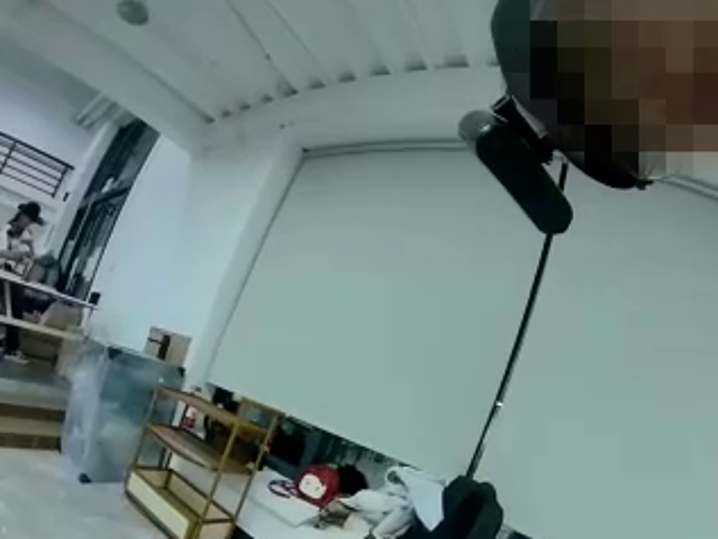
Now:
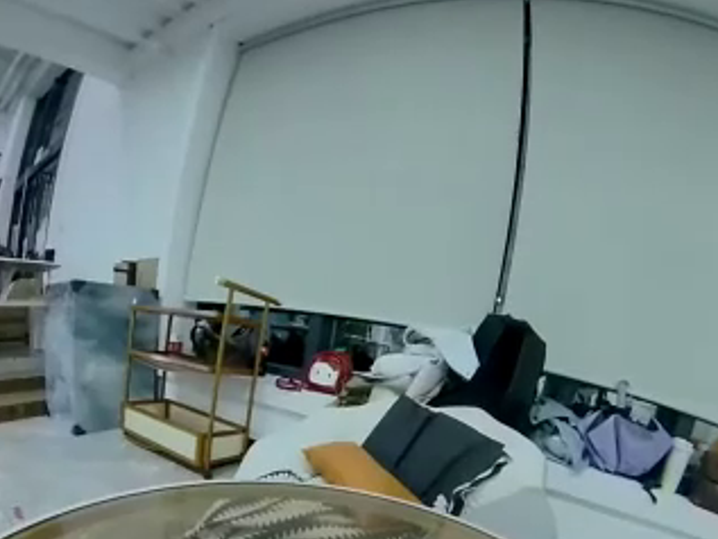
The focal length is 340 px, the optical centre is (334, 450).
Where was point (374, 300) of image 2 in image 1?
[371, 426]
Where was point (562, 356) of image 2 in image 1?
[523, 516]
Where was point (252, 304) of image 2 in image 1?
[264, 403]
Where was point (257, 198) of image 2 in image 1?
[288, 307]
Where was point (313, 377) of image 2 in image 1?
[303, 486]
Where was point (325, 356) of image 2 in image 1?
[317, 469]
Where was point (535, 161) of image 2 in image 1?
[536, 333]
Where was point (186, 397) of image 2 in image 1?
[189, 473]
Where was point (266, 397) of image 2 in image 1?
[258, 495]
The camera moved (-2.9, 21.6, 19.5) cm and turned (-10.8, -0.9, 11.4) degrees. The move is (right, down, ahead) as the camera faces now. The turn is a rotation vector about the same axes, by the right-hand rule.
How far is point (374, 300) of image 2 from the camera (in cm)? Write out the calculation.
In image 1: (371, 426)
Lens distortion: too large to triangulate
Depth ~ 142.2 cm
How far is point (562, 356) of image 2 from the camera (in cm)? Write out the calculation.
In image 1: (523, 516)
Lens distortion: too large to triangulate
Depth ~ 111.3 cm
